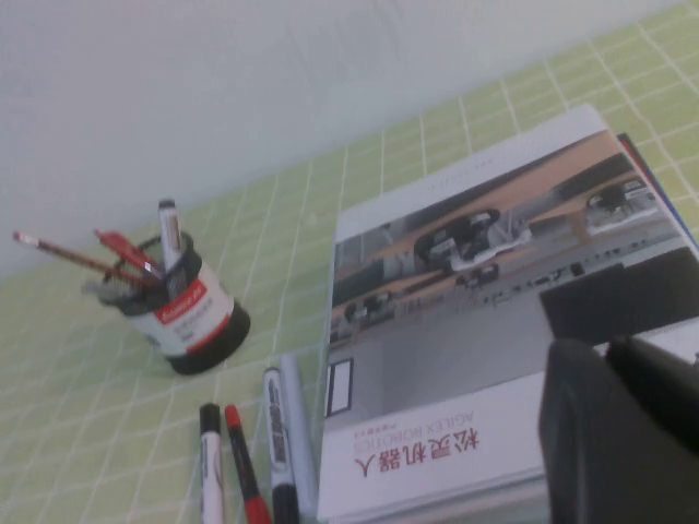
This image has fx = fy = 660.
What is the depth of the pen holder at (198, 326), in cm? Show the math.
Real size ≈ 8.7 cm
Edges: (157, 284), (220, 361)
Size in the image = √((220 - 157)² + (361 - 284)²) = 99 px
Distance = focal length · real size / size in the image = 660 · 8.7 / 99 = 58.0 cm
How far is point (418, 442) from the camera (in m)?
0.33
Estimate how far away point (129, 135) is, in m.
0.82
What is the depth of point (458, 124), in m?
0.70
